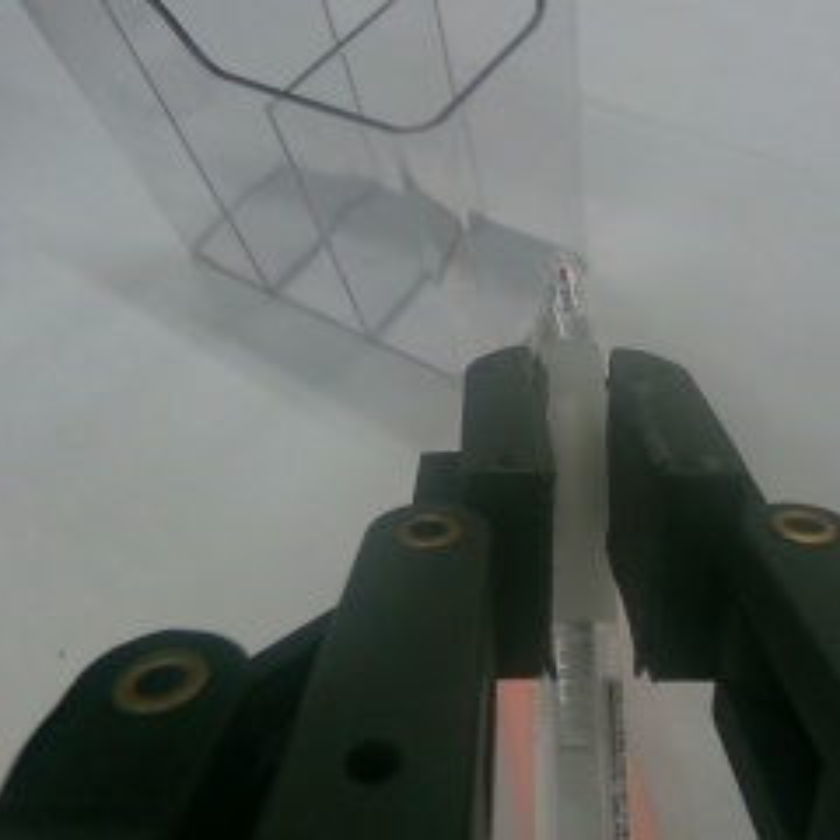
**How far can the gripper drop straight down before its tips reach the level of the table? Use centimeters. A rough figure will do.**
The tips are 7cm up.

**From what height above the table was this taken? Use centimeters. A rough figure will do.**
The camera is at 17cm.

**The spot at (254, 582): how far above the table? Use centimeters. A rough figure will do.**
It's 0cm up.

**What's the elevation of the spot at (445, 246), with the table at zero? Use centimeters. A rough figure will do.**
It's 6cm up.

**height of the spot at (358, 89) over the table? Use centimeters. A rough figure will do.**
Its height is 7cm.

